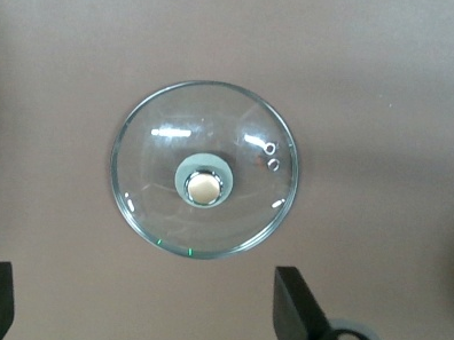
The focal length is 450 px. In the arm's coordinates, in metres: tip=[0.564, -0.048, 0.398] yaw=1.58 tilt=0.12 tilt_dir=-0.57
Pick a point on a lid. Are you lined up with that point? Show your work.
Lid: pixel (205, 160)
Where the gripper would land: (184, 112)
Offset right in the image ≈ 0.026 m
Offset up in the image ≈ -0.054 m
Image right, in the arm's axes = (cos(yaw), sin(yaw)) = (cos(1.58), sin(1.58)) = (-0.009, 1.000)
Image up, in the arm's axes = (-sin(yaw), cos(yaw)) = (-1.000, -0.009)
Move = offset right × image right + offset up × image up = 0.026 × (-0.009, 1.000) + (-0.054) × (-1.000, -0.009) = (0.054, 0.026) m
Target = tip + move = (0.564, -0.048) + (0.054, 0.026) = (0.618, -0.022) m
Length of the move = √(0.054² + 0.026²) = 0.060 m
Lined up (within 0.02 m)? 0.060 ≥ 0.02, so no
